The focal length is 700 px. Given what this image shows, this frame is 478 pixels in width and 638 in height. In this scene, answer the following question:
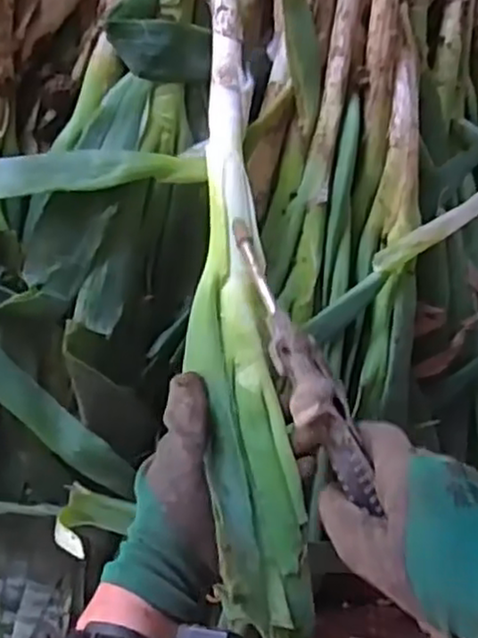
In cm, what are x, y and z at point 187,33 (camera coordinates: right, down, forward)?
(-4.2, -23.7, 57.8)

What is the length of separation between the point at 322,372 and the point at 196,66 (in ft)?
0.986

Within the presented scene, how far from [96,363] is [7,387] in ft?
0.237

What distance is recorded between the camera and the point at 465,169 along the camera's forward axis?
0.708 meters

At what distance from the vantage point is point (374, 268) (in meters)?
0.611

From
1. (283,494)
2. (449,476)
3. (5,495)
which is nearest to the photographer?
(449,476)

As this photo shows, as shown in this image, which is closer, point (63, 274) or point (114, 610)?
point (114, 610)

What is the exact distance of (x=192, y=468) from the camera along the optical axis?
43.5 centimetres

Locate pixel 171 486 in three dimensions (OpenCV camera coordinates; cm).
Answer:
(-4.1, 10.2, 42.8)

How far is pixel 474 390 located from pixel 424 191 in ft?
0.706

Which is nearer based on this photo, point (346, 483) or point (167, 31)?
point (346, 483)

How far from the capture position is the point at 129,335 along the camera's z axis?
22.99 inches

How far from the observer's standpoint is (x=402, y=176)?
2.072 feet

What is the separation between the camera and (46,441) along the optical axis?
0.549 meters

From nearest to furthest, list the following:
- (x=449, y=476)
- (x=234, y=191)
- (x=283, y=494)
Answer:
(x=449, y=476), (x=283, y=494), (x=234, y=191)

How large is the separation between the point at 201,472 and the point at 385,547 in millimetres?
126

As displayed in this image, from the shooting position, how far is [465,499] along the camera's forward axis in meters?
0.373

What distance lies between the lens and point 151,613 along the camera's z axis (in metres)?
0.403

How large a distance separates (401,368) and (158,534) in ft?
0.989

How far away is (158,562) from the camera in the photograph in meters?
0.419

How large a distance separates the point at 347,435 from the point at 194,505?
102 mm

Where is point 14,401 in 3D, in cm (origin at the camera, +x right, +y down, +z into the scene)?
(-17.6, 6.5, 55.3)
